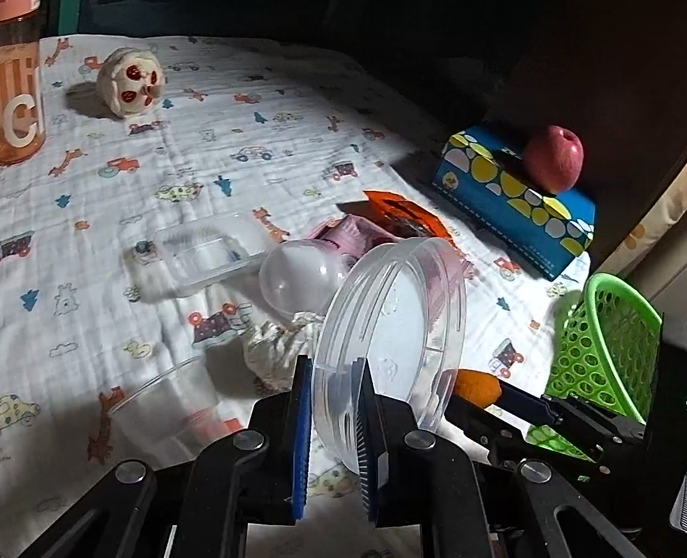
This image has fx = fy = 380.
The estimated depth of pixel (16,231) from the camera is 23.8 cm.
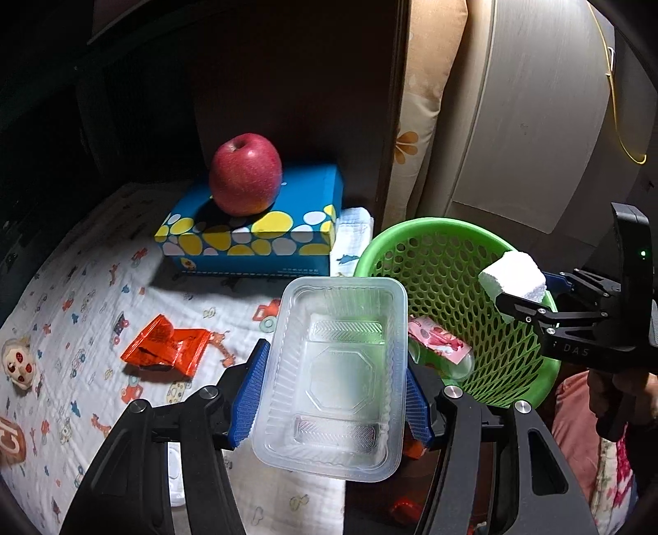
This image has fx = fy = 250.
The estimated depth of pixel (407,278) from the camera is 37.3 cm.
